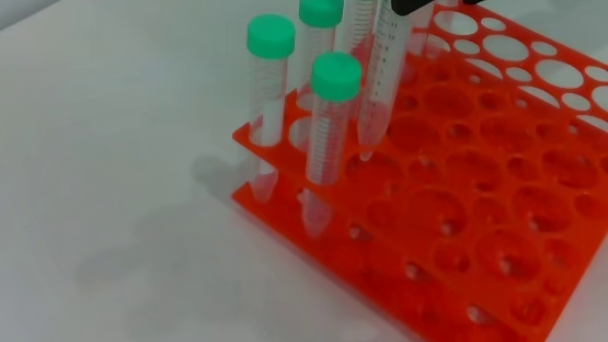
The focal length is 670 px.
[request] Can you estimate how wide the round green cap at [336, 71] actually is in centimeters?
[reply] 2.0 cm.
